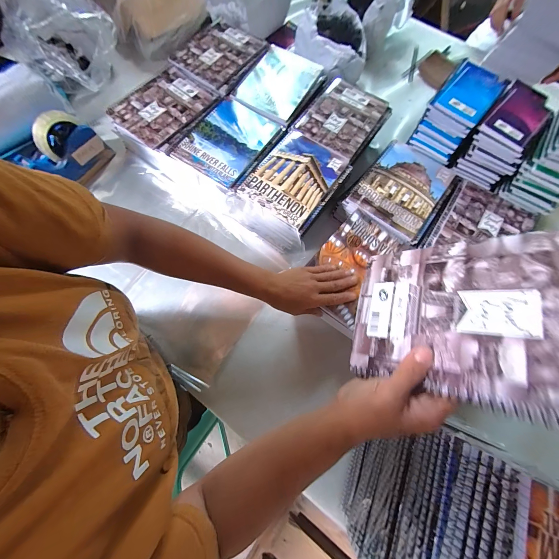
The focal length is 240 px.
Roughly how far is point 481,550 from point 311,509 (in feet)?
3.276

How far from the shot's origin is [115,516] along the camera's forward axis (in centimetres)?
17.6

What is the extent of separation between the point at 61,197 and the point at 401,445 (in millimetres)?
452

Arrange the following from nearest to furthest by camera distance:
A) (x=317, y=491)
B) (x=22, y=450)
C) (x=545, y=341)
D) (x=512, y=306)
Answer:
(x=22, y=450) < (x=545, y=341) < (x=512, y=306) < (x=317, y=491)

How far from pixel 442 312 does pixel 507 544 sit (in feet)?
0.527

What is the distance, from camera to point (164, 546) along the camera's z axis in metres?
0.195

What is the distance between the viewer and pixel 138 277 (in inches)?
19.40

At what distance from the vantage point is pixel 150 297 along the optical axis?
1.584 ft

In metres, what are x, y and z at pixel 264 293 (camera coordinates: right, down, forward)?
(-0.023, 0.022, 0.369)

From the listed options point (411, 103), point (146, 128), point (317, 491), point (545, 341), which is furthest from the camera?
point (411, 103)

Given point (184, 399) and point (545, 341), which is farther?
point (184, 399)

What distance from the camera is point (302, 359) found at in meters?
0.465

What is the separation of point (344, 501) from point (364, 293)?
35.1cm

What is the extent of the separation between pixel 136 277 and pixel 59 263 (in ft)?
0.945

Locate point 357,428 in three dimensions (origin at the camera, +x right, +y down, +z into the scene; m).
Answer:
(0.069, 0.132, 0.210)

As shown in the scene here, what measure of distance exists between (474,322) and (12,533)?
330 mm

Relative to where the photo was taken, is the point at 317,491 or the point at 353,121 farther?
the point at 353,121

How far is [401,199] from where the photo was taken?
0.474 m

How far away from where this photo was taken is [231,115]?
51.4 cm

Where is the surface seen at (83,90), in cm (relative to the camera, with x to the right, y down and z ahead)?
(-47.9, -46.1, 57.8)

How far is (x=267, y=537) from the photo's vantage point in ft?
2.973

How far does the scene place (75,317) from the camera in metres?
0.207

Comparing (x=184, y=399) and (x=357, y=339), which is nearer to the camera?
(x=357, y=339)
